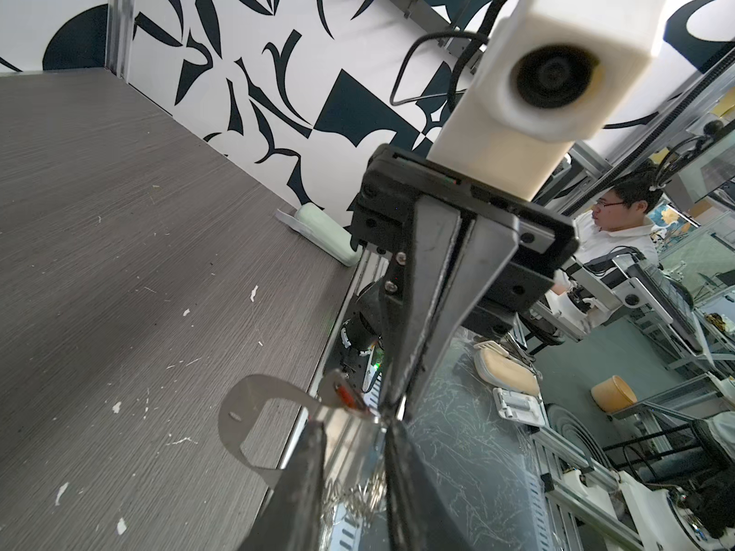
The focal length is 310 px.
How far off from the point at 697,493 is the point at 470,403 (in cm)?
47.6

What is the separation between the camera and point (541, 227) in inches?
5.58

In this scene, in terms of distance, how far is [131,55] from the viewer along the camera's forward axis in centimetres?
68.6

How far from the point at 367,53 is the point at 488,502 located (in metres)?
0.799

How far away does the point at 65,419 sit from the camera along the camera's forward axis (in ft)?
0.987

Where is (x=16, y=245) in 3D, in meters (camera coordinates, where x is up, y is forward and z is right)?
(0.035, 0.360, -0.437)

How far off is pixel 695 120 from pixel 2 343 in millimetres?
1019

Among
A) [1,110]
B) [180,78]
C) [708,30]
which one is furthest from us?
[180,78]

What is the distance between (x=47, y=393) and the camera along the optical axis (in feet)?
0.996

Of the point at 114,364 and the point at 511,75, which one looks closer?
the point at 511,75

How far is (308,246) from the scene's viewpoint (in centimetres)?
68.0

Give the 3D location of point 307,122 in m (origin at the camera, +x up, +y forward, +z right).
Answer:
(0.336, 0.701, -0.141)

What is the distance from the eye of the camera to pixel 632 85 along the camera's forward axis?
74 millimetres

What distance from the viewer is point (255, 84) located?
0.676 metres

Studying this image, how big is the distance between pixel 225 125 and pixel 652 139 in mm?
887

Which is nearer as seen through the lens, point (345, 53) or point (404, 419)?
point (404, 419)

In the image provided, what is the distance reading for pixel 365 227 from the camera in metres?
0.162

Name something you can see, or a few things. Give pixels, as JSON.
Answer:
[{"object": "keyring", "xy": [241, 414]}, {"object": "red-orange tag", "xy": [347, 396]}]
